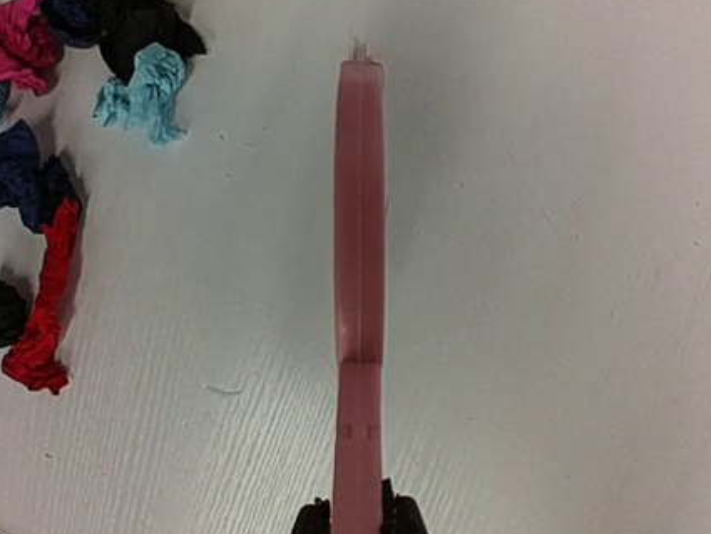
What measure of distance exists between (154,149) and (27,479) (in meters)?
0.21

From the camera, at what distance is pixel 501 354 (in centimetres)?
29.4

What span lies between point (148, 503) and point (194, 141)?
20.0 cm

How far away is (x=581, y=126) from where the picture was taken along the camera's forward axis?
296mm

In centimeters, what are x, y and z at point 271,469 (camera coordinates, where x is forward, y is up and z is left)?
(29.0, -10.7, 4.4)

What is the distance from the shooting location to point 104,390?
287mm

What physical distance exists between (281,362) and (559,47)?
23.1cm

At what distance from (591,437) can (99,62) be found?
1.140 ft

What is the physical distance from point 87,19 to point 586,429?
13.96 inches

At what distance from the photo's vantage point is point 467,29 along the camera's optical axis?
29.5 cm

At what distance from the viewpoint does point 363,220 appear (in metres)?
0.12

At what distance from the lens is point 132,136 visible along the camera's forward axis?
0.948ft

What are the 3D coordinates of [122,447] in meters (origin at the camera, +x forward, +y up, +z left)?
(0.288, -0.100, 0.127)

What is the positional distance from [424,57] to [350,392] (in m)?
0.23

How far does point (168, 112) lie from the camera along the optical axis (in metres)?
0.28

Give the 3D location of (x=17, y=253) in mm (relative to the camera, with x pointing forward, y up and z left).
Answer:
(286, 5, 190)

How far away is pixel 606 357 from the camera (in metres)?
0.30

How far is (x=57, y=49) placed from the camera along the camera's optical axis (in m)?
0.29
